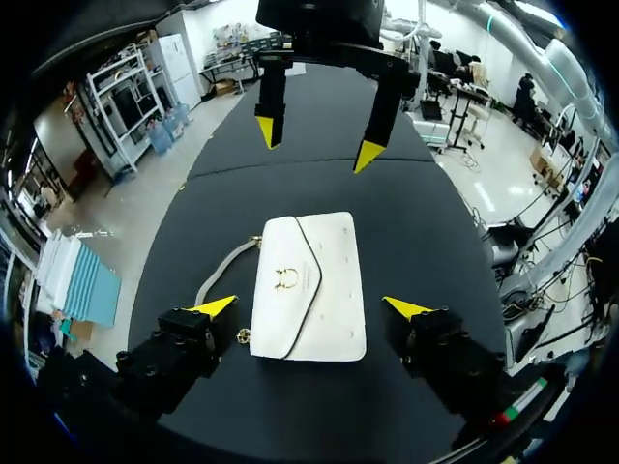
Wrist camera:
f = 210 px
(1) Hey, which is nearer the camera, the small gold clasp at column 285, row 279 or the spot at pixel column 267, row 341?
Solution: spot at pixel column 267, row 341
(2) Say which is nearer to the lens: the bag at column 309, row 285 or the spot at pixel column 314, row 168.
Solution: bag at column 309, row 285
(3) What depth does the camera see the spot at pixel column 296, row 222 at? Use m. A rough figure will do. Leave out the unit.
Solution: 0.30
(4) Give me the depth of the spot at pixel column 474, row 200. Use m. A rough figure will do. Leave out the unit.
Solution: 1.38
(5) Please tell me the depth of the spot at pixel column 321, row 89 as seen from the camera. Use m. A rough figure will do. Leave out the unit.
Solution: 0.84
